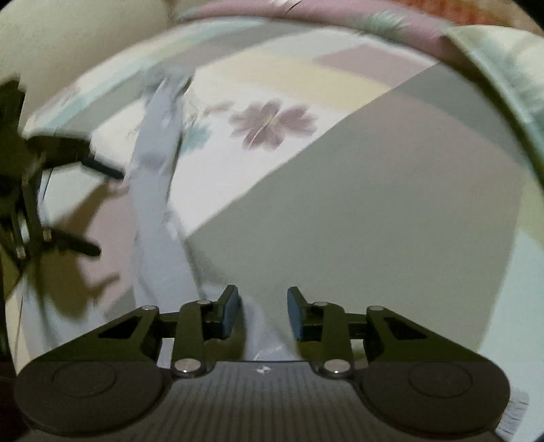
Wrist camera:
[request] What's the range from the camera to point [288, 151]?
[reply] 262 mm
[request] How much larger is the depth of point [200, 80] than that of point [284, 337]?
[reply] 243 mm
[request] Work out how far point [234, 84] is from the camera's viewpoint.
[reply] 367 mm
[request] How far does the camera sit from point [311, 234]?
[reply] 205 mm
